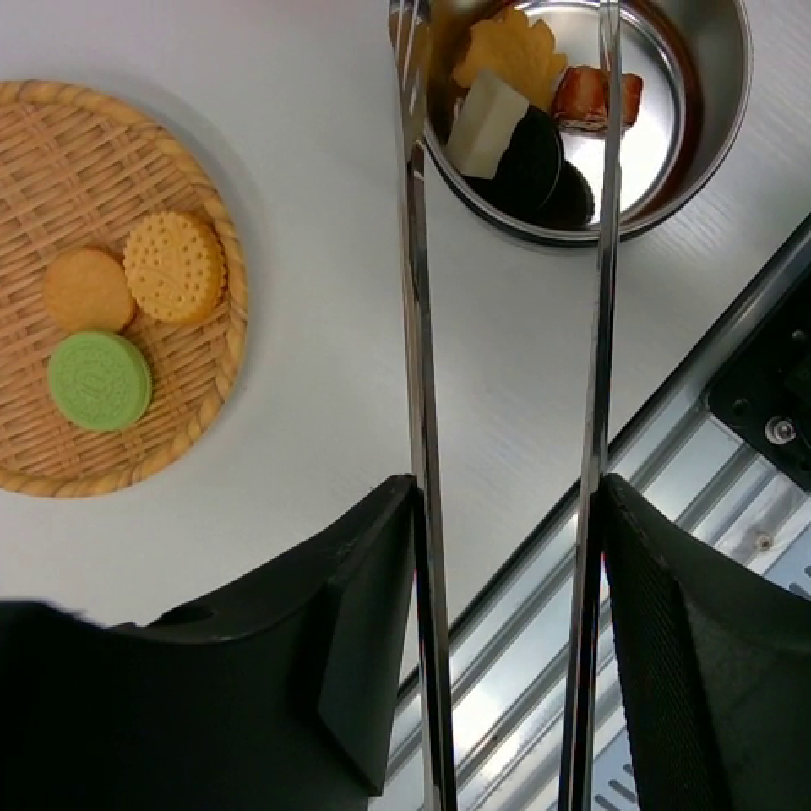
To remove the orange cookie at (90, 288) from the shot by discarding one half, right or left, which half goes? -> Left.
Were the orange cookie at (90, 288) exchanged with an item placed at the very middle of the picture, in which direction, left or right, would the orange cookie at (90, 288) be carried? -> Right.
